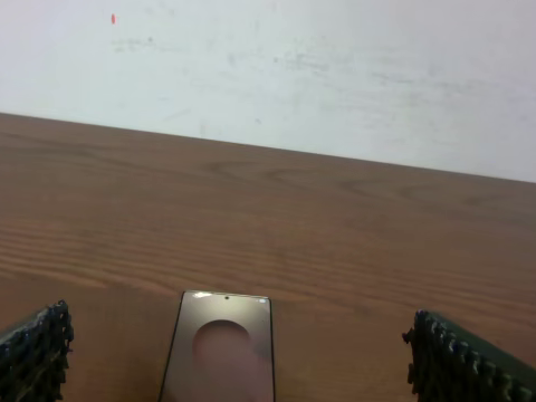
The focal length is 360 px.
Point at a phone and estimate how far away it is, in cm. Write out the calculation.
Location: (219, 363)
Opposite edges: (171, 346), (271, 346)
Span in the image = 271 − 171 = 100 px
Real span ≈ 7.8 cm
Depth = focal length × real span / span in the image = 360 × 7.8 / 100 = 28.1 cm
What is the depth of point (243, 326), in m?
0.29
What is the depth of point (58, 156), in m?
0.50
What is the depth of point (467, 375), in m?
0.07
